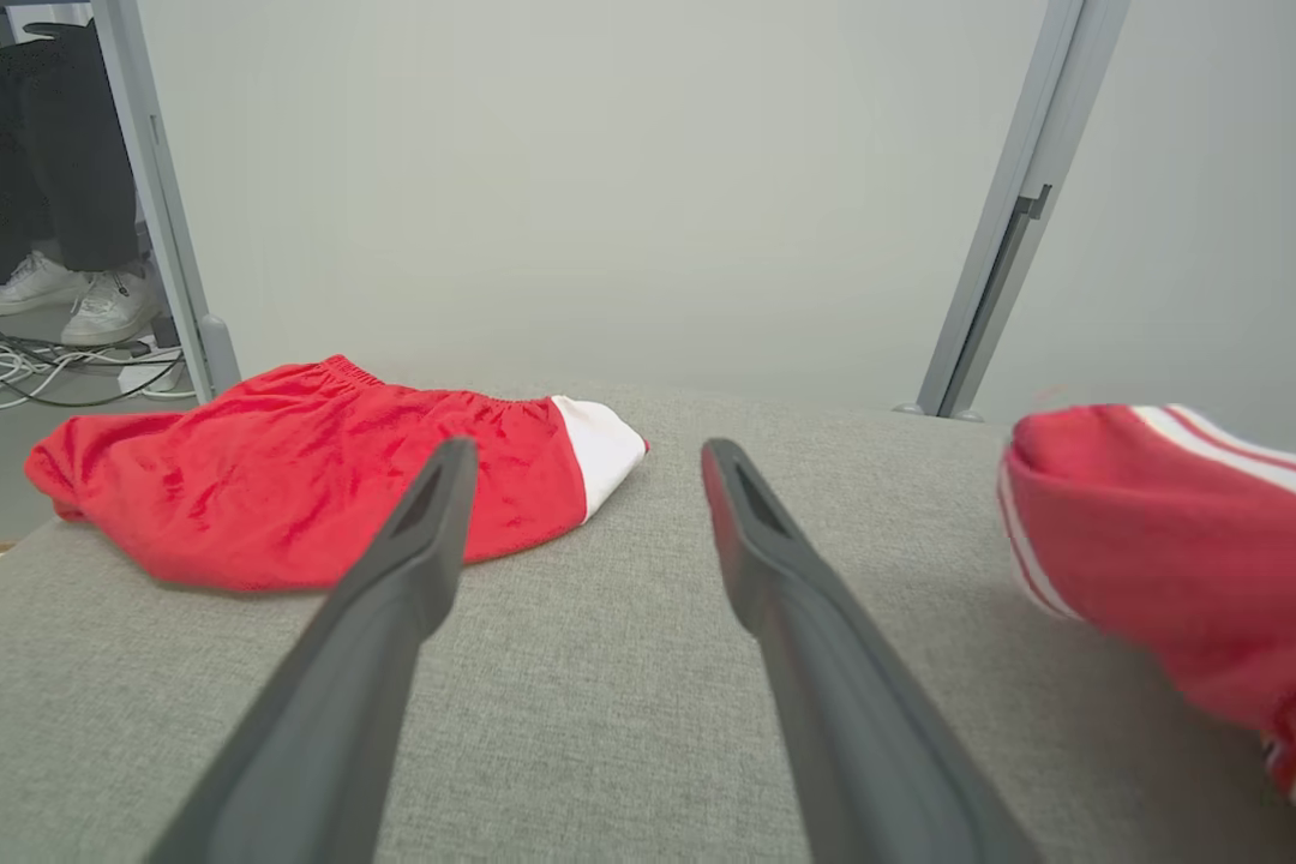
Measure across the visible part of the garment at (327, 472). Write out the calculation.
Physical size ≈ 29.1 cm
Endpoints: (64, 518), (622, 421)
Size in pixels = √((622 − 64)² + (518 − 421)²) = 566 px
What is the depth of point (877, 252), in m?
0.636
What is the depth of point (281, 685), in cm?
6.1
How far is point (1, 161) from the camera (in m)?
1.182
